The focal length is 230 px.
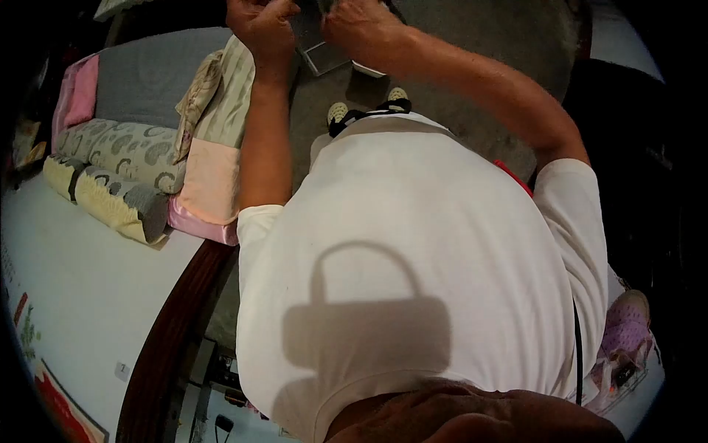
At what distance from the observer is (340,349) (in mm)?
142

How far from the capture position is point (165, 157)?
0.634 meters

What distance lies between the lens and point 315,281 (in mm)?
180

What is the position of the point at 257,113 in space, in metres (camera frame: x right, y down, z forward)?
(-0.114, -0.146, 0.239)

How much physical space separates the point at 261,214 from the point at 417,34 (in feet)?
0.988

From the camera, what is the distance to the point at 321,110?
1.132 meters

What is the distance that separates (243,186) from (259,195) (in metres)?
0.027

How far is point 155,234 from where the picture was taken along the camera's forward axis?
0.666 metres

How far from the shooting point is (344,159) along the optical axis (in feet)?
0.841

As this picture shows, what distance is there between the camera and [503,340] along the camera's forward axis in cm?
11.2

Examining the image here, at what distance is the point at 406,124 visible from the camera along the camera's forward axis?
292mm

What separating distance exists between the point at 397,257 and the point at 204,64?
84.2 cm

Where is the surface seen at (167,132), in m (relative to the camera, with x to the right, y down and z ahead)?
(-0.840, -0.453, 0.725)

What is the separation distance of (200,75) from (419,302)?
85.8 centimetres

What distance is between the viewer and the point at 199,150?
2.076 ft

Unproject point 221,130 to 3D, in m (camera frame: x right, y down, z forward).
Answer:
(-0.429, -0.335, 0.622)
